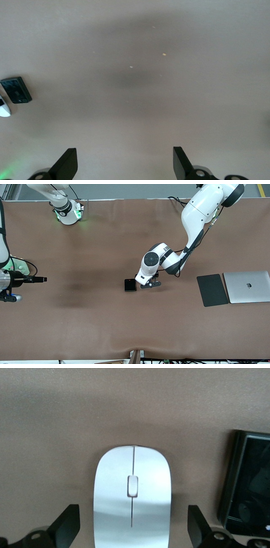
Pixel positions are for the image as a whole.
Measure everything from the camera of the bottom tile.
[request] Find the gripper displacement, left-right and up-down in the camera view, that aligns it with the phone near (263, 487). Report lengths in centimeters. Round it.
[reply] 10 to the right, then 3 up
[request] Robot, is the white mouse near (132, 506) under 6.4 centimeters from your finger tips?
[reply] yes
